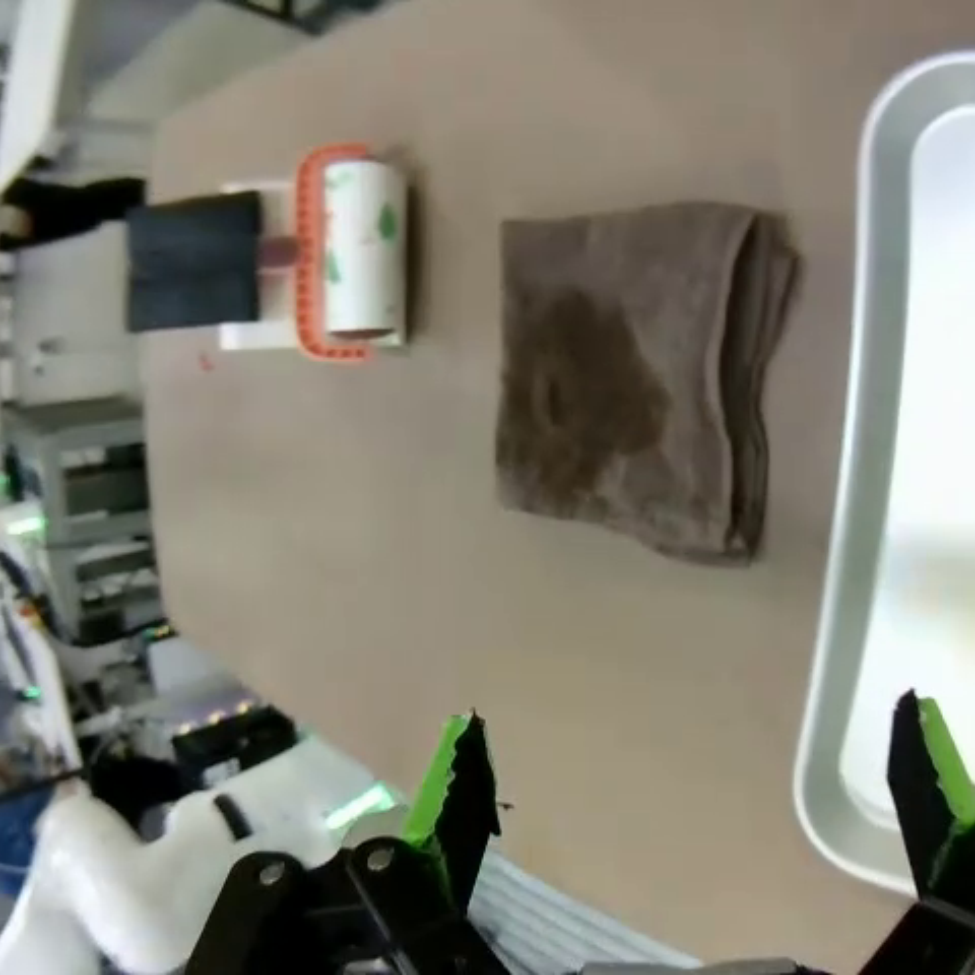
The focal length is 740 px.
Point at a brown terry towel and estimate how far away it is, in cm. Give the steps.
Location: (640, 313)
Edges: (613, 529), (654, 208)
Span in the image = sqrt((654 - 613)^2 + (529 - 208)^2) = 324 px
Real span: about 15.1 cm
Distance from the camera = focal length * real span / span in the image = 740 * 15.1 / 324 = 34.5 cm
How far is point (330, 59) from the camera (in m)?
0.468
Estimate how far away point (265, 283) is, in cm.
41.8
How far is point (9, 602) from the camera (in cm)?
201.7
